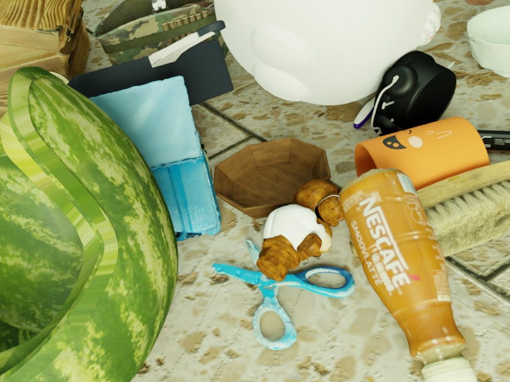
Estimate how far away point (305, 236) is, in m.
0.49
